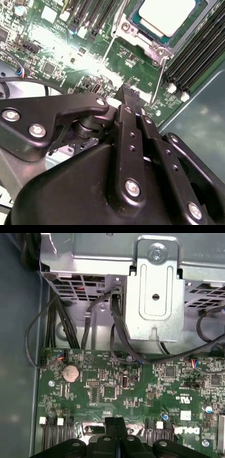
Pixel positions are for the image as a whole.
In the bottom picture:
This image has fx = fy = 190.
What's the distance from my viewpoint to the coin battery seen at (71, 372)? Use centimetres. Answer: It's roughly 22.2 centimetres from the lens.
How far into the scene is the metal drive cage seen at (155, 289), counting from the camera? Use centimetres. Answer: The depth is 15.4 centimetres.
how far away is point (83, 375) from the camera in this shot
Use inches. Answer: Estimated at 9.0 inches.
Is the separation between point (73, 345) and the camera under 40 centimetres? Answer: yep
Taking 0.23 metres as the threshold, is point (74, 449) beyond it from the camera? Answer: nope
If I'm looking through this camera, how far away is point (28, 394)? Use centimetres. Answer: That's 20.3 centimetres.
